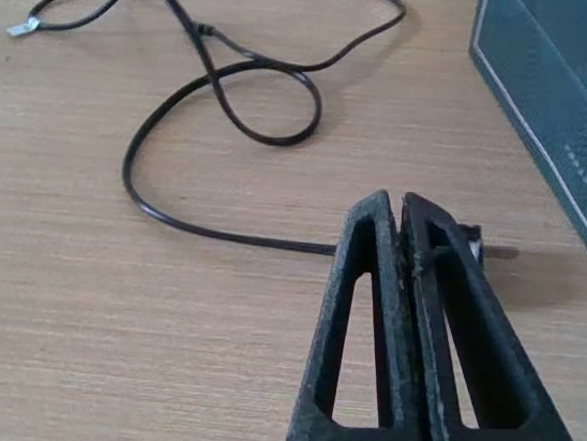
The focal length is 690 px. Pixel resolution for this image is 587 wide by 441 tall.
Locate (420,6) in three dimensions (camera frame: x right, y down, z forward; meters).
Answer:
(0.077, -0.131, 0.425)

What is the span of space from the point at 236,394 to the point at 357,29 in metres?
0.247

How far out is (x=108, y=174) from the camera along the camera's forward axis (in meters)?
0.322

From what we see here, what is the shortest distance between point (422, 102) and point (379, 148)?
1.75 inches

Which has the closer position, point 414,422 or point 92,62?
point 414,422

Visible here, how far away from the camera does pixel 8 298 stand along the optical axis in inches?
10.85

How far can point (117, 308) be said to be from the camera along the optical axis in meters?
0.269

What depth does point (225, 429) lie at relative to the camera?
0.231 meters

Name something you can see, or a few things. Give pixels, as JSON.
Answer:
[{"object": "lamp cord", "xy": [228, 81]}]

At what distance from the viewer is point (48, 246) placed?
29.3 centimetres

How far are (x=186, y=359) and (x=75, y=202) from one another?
0.329 ft

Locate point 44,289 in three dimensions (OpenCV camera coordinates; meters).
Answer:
(-0.098, 0.027, 0.278)

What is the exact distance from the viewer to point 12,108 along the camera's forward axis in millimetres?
358

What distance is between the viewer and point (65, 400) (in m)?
0.243

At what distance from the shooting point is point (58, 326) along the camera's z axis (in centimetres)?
26.5

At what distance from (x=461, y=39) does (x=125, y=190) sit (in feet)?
0.687

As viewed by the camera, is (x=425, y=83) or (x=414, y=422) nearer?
(x=414, y=422)
